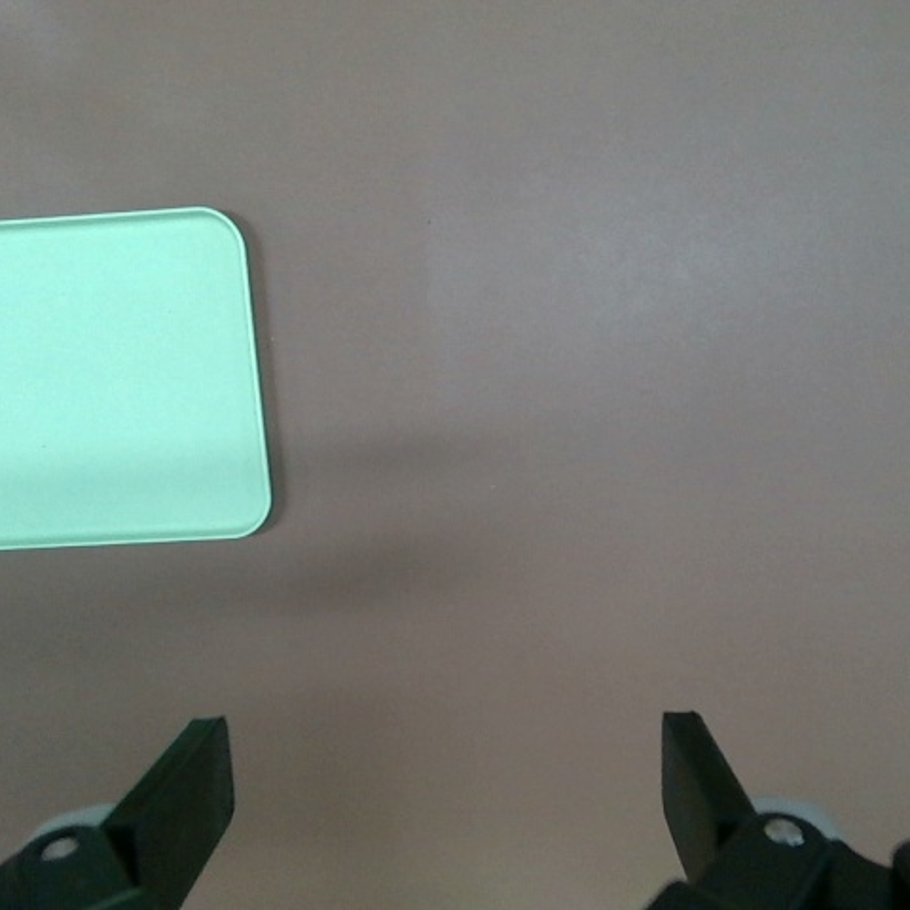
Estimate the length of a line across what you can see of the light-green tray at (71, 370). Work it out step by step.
Physical size ≈ 26.6 cm
Edge pixels: (63, 218), (78, 542)
Apparent size = √((78 − 63)² + (542 − 218)²) = 324 px
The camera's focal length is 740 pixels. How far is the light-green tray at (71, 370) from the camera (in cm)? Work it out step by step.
Depth = focal length × physical size ÷ apparent size = 740 × 26.6 ÷ 324 = 60.8 cm
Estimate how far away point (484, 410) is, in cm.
59.4
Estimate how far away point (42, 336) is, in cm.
59.2
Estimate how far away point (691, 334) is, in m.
0.579
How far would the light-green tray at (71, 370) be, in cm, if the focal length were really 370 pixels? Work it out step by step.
Depth = focal length × physical size ÷ apparent size = 370 × 26.6 ÷ 324 = 30.4 cm
